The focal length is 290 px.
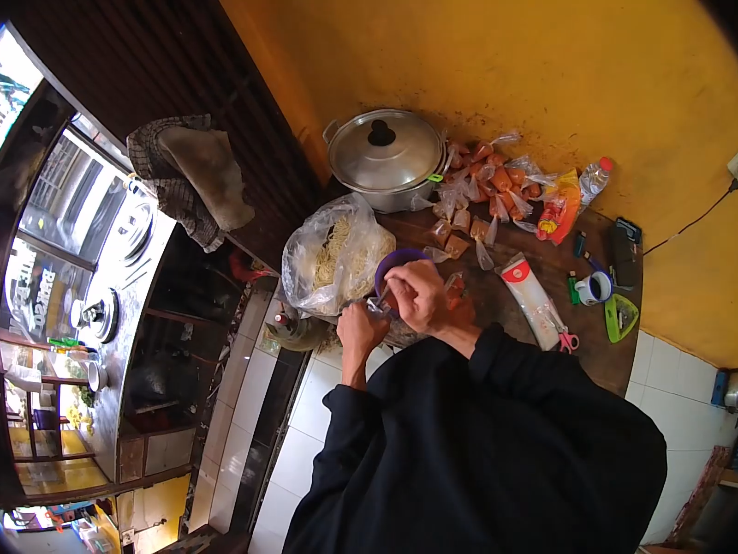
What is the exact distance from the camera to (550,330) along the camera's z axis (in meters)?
0.534

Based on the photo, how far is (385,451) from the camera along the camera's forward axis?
31.9 cm

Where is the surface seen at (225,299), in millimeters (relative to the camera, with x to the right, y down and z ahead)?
(-913, 143, 1651)

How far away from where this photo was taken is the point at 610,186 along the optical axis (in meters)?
0.502

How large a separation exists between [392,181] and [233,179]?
333mm

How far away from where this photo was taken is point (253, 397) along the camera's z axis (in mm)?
1384

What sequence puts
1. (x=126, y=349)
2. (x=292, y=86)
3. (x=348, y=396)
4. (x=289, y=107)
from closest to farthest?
(x=348, y=396)
(x=292, y=86)
(x=289, y=107)
(x=126, y=349)

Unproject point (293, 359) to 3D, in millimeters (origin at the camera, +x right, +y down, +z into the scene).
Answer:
(-384, 421, 1382)

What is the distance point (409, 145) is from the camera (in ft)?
1.771

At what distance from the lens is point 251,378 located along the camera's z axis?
1.434m

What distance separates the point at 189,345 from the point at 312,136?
1.621m

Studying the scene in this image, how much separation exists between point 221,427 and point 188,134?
1752mm

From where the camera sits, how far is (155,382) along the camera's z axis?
4.747ft

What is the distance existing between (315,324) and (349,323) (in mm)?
845

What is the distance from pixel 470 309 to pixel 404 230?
253mm

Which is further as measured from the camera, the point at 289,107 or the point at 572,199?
the point at 289,107

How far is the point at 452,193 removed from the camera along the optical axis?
59.8cm

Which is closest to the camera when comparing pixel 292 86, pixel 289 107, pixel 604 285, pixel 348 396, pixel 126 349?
pixel 348 396

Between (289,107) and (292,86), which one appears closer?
(292,86)

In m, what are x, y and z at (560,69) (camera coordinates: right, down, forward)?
(0.349, -0.373, 0.318)

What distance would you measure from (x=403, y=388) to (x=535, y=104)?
1.991 feet

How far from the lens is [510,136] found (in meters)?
0.546
